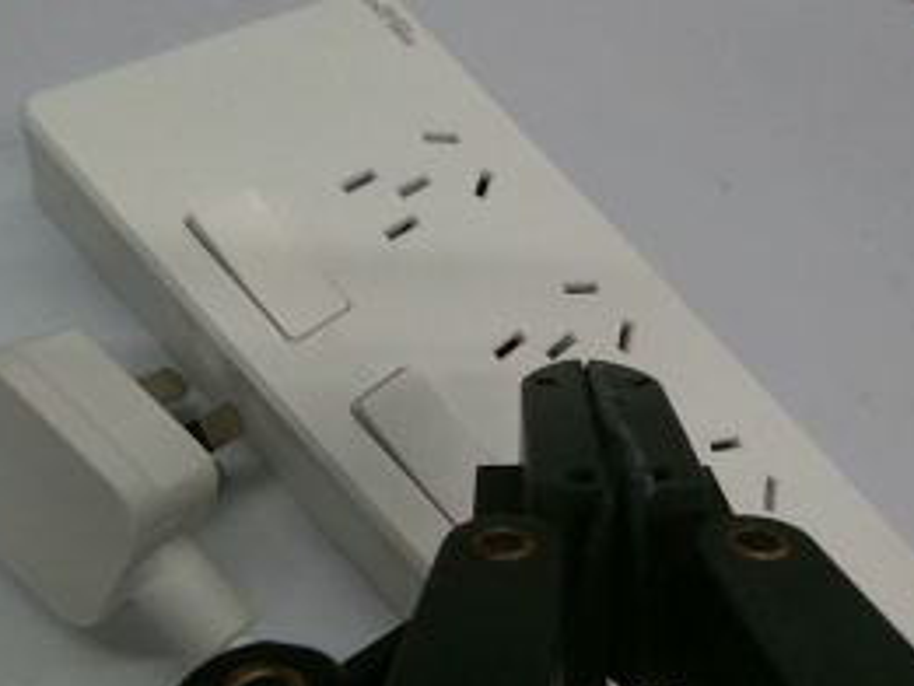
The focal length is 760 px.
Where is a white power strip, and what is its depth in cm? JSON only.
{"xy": [355, 250], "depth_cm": 14.2}
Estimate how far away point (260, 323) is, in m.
0.13
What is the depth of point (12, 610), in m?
0.12
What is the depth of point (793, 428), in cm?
16.3
